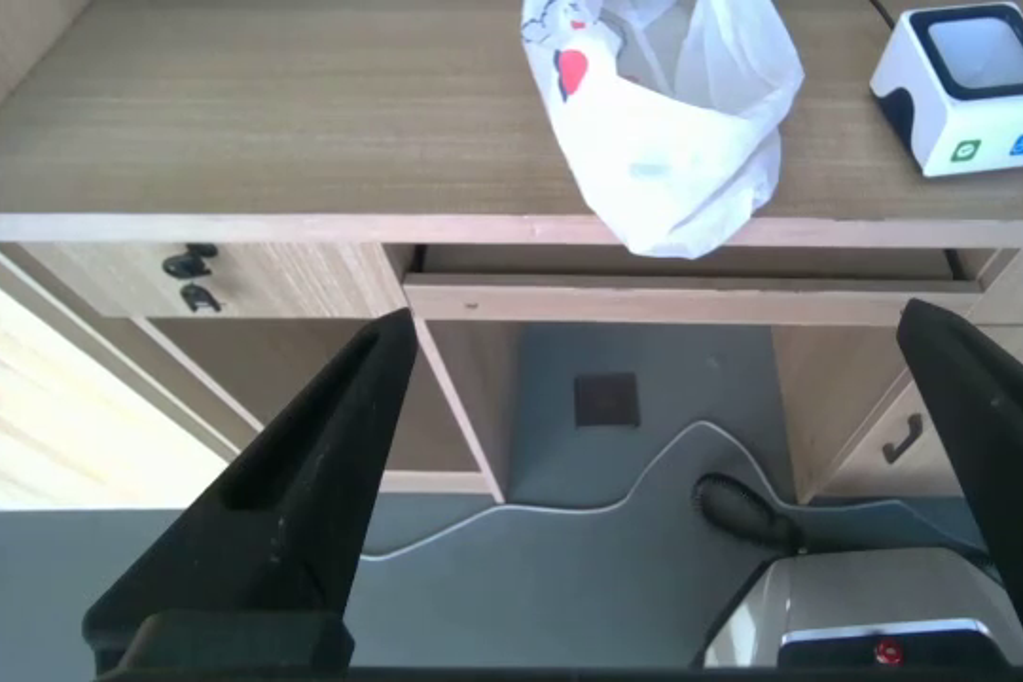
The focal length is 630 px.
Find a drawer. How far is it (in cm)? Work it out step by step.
Position in the image: (269, 281)
Opposite edges: (63, 280), (396, 280)
Apparent size = 396 - 63 = 333 px
Physical size ≈ 28.6 cm
Distance from the camera = focal length × physical size / apparent size = 630 × 28.6 / 333 = 54.1 cm
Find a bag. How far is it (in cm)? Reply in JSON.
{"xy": [665, 74], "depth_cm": 51.7}
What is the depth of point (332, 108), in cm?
50.3
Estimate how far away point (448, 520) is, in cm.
103.2
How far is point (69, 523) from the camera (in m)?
1.044
